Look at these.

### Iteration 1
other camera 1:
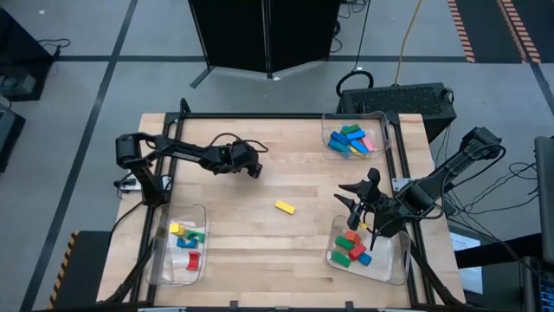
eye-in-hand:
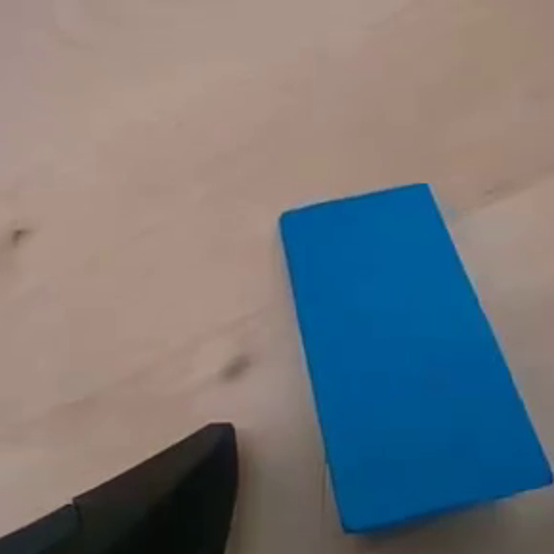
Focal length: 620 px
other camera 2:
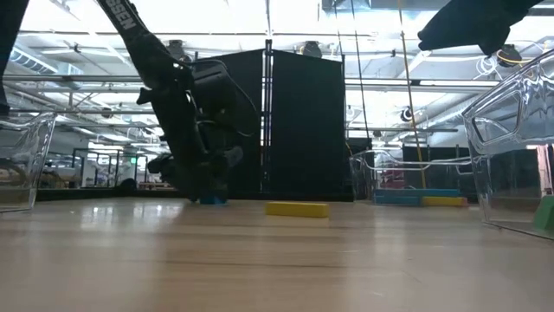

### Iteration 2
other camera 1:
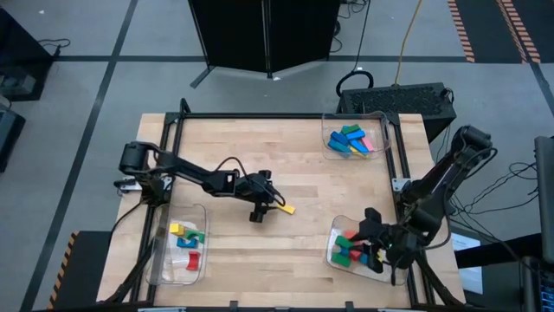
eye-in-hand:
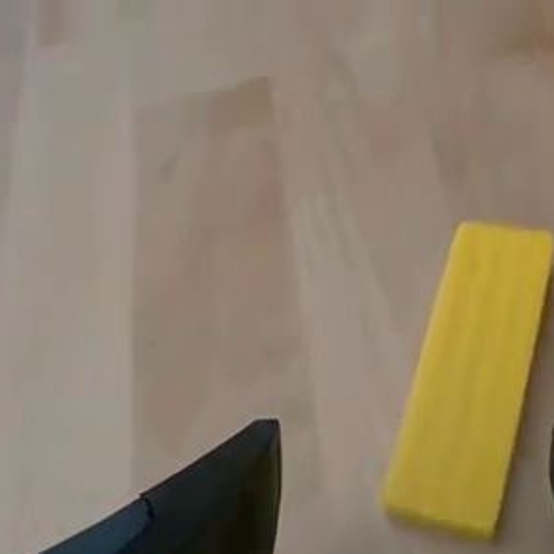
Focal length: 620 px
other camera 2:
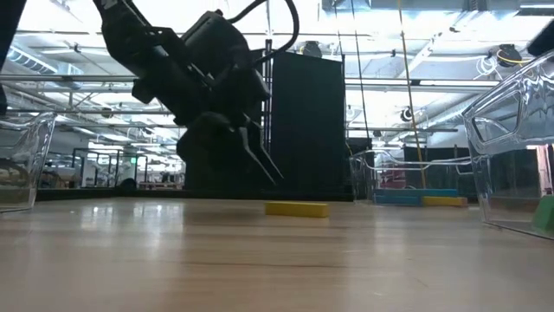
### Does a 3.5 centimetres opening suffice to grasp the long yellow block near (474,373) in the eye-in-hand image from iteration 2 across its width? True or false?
true

